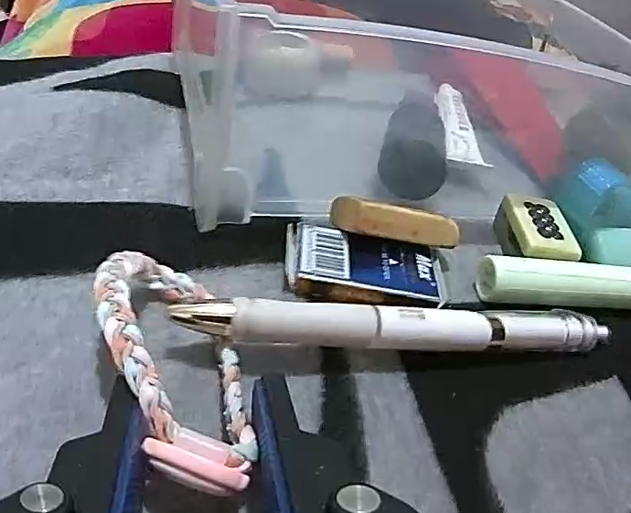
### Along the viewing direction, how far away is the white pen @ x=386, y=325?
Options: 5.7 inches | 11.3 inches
5.7 inches

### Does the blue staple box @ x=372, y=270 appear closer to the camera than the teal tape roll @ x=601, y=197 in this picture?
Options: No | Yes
Yes

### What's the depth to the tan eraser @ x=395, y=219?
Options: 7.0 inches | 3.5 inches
7.0 inches

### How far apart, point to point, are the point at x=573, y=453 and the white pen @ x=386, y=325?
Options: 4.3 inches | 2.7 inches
2.7 inches

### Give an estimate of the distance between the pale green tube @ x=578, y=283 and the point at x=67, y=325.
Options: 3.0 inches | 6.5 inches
6.5 inches

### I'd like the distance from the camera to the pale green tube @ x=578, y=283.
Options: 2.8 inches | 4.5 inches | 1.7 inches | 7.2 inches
7.2 inches

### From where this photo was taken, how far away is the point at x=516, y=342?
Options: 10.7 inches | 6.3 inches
6.3 inches

